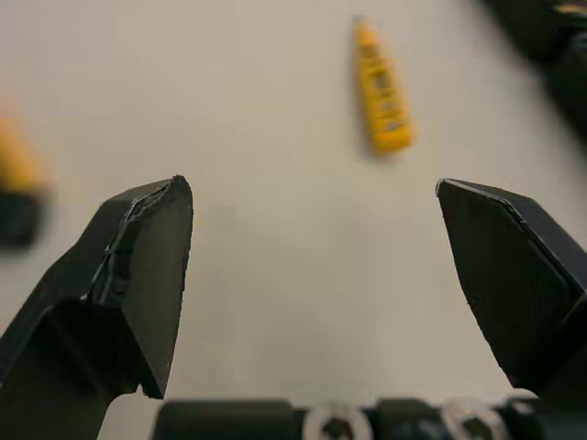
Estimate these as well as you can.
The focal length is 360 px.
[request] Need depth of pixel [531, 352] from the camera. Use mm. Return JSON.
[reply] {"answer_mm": 63}
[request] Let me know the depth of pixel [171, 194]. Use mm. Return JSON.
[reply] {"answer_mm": 80}
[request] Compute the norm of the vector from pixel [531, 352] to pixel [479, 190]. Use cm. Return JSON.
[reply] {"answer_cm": 3.4}
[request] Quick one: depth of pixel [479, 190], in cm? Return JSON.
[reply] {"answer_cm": 7.9}
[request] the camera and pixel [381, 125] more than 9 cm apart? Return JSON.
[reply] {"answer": true}
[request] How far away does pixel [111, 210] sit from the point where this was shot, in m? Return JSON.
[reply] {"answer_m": 0.067}
